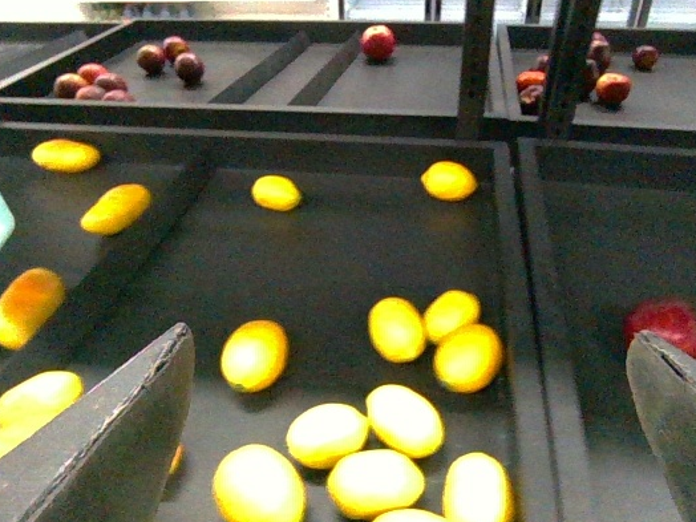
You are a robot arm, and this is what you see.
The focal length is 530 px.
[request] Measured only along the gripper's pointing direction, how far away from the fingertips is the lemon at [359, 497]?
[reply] The lemon at [359, 497] is 19 cm ahead.
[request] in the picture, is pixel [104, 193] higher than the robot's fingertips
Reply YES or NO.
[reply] YES.
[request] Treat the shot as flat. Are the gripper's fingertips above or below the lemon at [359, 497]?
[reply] In the shot, the gripper's fingertips are above the lemon at [359, 497].
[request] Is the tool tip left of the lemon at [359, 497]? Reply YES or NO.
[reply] NO
